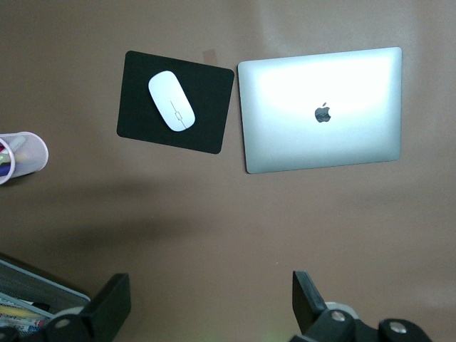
How far must the end effector move forward until its tips are level with the laptop?
A: 37 cm
B: 167 cm
C: 352 cm
D: 79 cm
A: 37 cm
For the laptop, what's the left/right correction for the gripper?
A: left 18 cm
B: right 18 cm
B: right 18 cm
Up-down offset from the TCP line to the laptop, per the wrist camera?
A: up 15 cm
B: down 15 cm
A: up 15 cm
